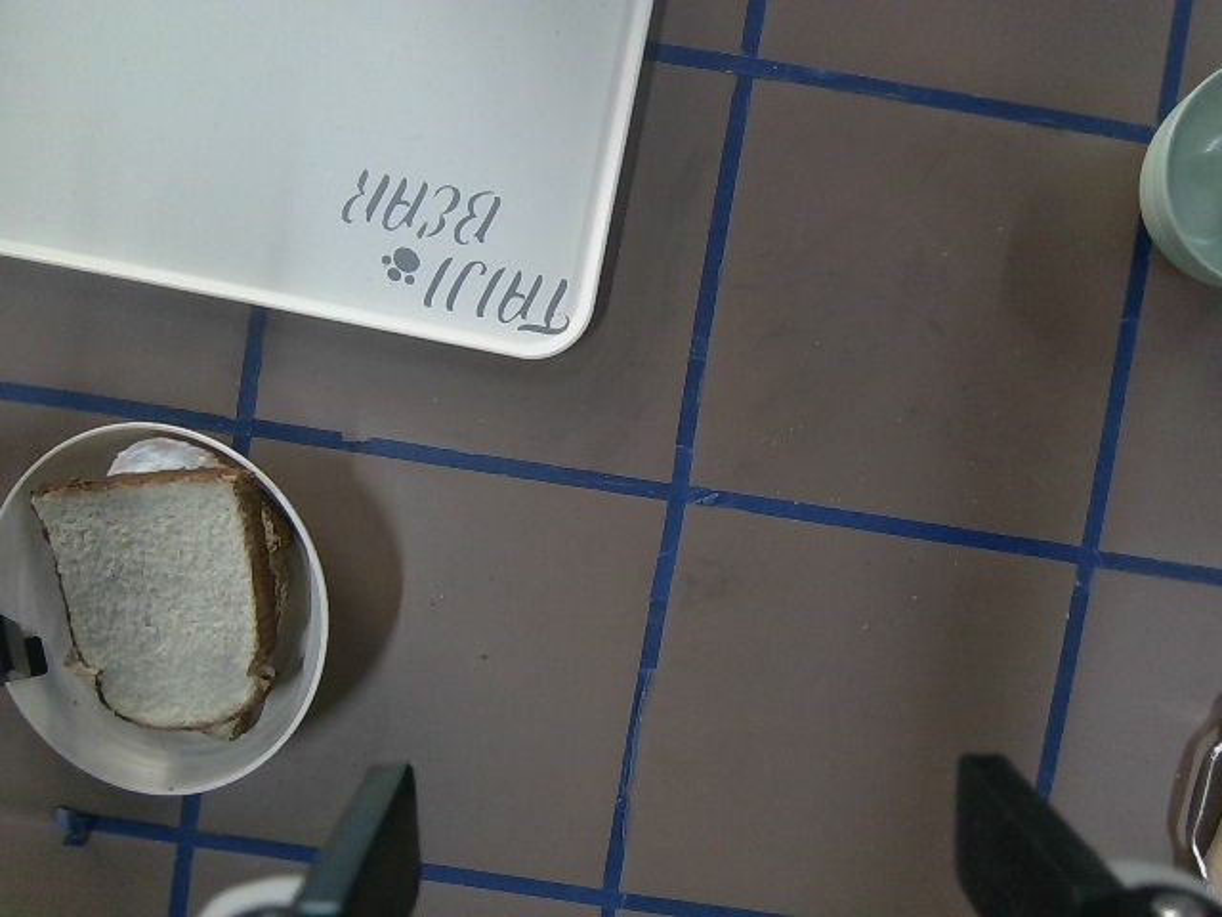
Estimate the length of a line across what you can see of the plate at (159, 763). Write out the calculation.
True span ~ 20.1 cm
Edges: (164, 425), (164, 793)
Span in pixels = 793 - 425 = 368 px
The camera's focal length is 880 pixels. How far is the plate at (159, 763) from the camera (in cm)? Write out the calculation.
Depth = focal length * true span / span in pixels = 880 * 20.1 / 368 = 48.1 cm
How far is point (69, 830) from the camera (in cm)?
49.8
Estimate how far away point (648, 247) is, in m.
0.487
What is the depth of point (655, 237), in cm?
48.7
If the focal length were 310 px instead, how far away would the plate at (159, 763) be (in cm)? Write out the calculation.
Depth = focal length * true span / span in pixels = 310 * 20.1 / 368 = 16.9 cm
